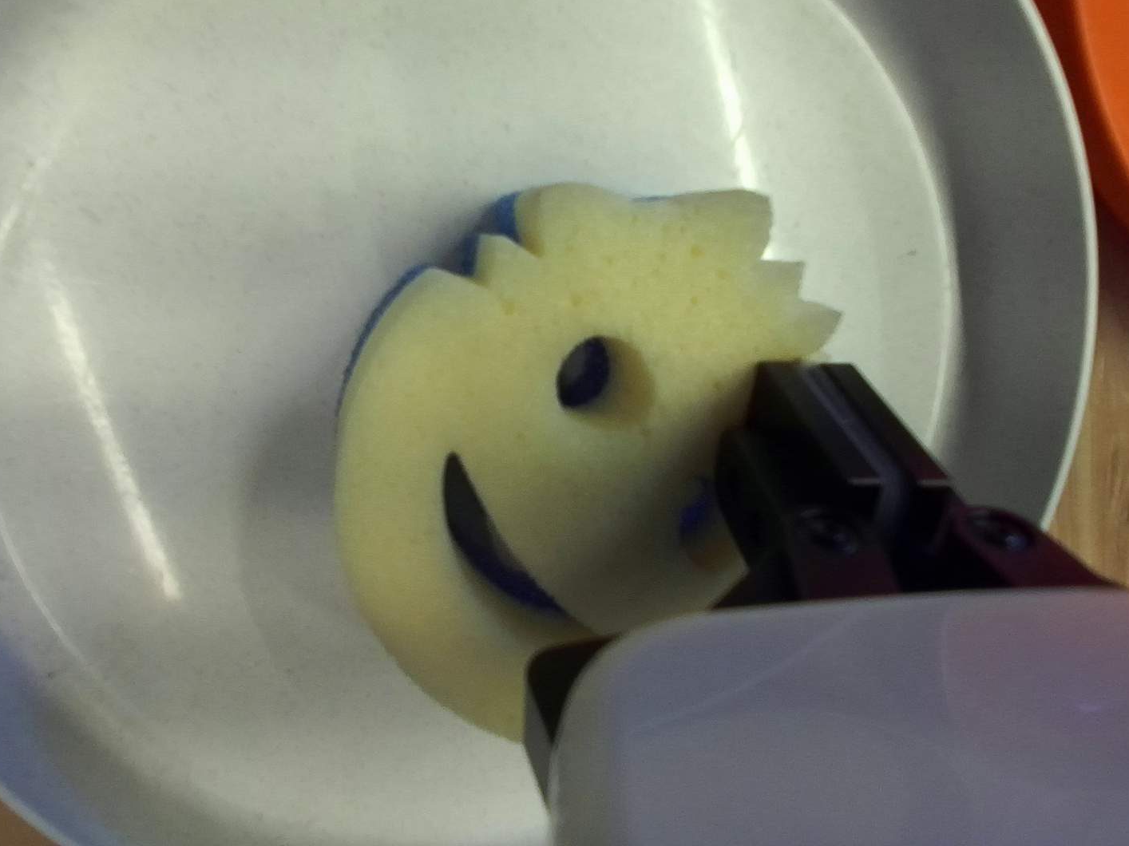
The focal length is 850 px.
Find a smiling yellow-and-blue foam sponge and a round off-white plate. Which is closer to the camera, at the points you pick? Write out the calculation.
Smiling yellow-and-blue foam sponge: at (496, 368), depth ≈ 14.4 cm
Round off-white plate: at (175, 272), depth ≈ 16.6 cm
Depths: 14.4 < 16.6
Closer to the camera: smiling yellow-and-blue foam sponge
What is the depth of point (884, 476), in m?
0.119
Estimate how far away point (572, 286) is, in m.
0.142
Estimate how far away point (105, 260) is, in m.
0.163
